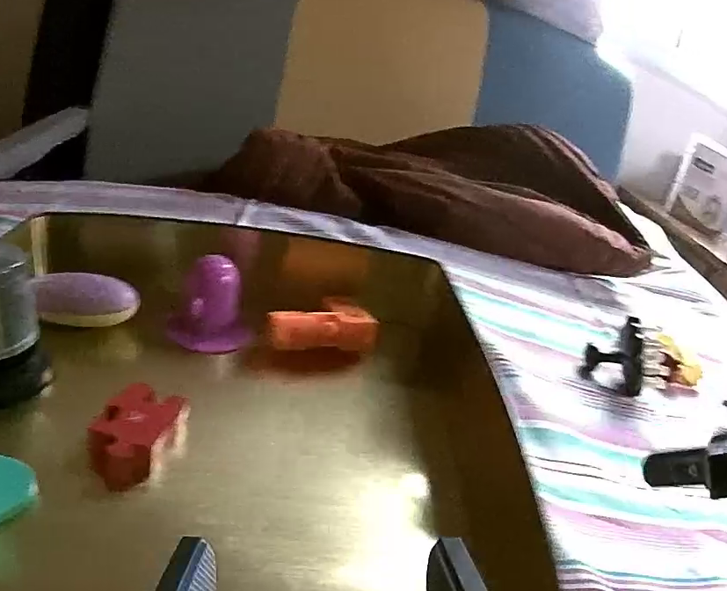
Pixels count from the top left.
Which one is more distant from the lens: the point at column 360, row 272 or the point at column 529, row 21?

the point at column 529, row 21

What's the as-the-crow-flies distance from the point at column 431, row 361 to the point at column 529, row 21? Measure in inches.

39.4 inches

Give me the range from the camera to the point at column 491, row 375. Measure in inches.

9.4 inches

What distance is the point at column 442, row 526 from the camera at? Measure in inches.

8.7 inches

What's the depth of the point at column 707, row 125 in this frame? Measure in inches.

54.8 inches

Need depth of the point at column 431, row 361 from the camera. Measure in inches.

13.0 inches

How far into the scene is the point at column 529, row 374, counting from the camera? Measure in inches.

14.1 inches

